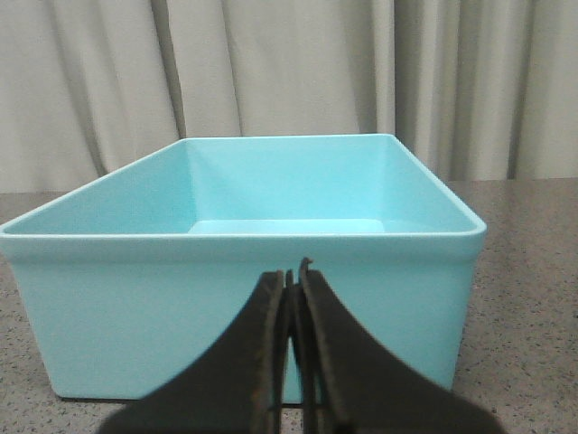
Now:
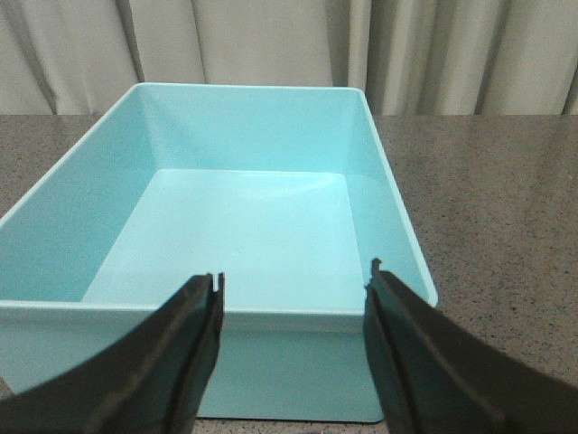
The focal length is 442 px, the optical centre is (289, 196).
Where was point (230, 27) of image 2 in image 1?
[268, 105]
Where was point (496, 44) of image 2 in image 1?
[519, 112]
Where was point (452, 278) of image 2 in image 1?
[505, 296]
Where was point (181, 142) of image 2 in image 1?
[222, 193]
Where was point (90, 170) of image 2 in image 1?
[140, 194]
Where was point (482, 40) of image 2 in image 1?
[505, 106]
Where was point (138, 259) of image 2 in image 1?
hidden
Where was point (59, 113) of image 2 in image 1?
hidden
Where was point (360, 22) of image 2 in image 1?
[386, 95]
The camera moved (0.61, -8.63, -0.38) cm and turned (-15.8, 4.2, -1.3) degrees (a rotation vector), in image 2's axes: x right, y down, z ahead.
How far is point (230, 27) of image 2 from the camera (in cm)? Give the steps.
Match in image 1: (268, 105)
Lens distortion: small
Corrected for the turn = (268, 105) rotated by (15.8, -4.2, 1.3) degrees = (235, -36)
Parallax in y = -36 - 27 = -63 px
Pixels from centre = -36 - 196 = -232 px
Depth = (focal length × move down - pixels from centre × move ahead) / parallax = (442 × (-8.63) - (-232) × (-0.38)) / (-63) = (-3814.46 - 88.16) / (-63) = -3902.62 / (-63) = 61.9 cm
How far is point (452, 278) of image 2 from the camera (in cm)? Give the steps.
Match in image 1: (505, 296)
Lens distortion: small
Corrected for the turn = (505, 296) rotated by (15.8, -4.2, 1.3) degrees = (461, 175)
Parallax in y = 175 - 278 = -103 px
Pixels from centre = 175 - 196 = -21 px
Depth = (focal length × move down - pixels from centre × move ahead) / parallax = (442 × (-8.63) - (-21) × (-0.38)) / (-103) = (-3814.46 - 7.98) / (-103) = -3822.44 / (-103) = 37.1 cm
